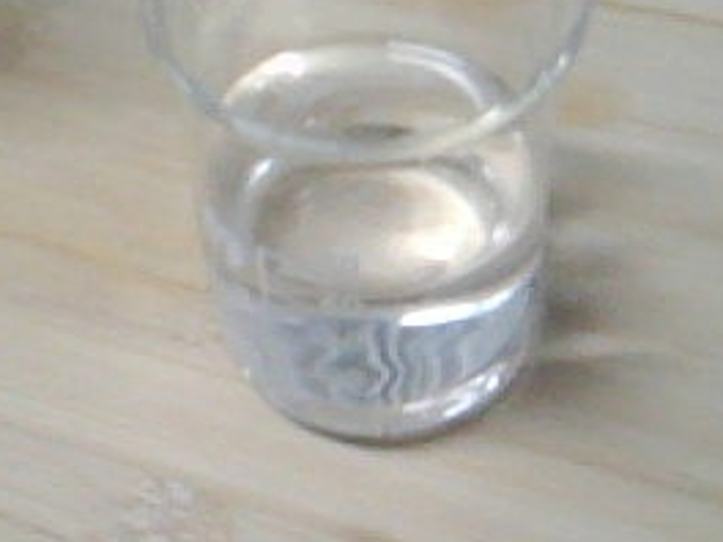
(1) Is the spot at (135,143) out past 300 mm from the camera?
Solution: no
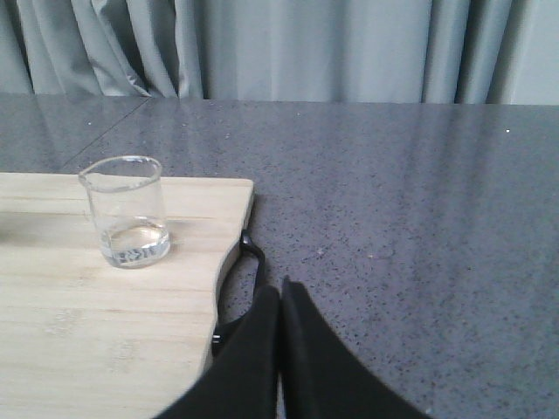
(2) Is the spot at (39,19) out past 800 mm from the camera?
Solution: no
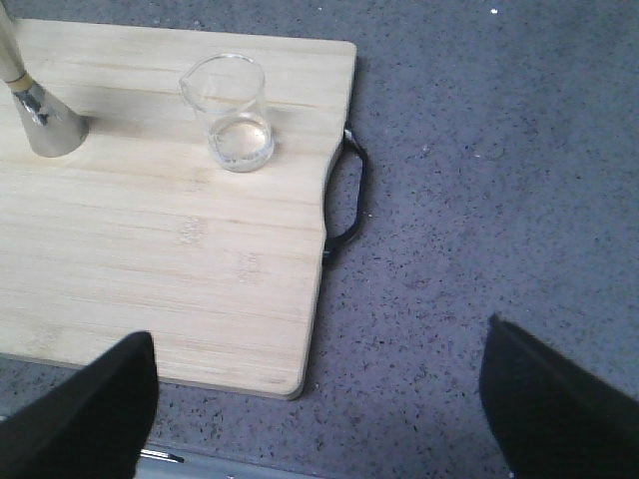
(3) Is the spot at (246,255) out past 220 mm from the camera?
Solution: yes
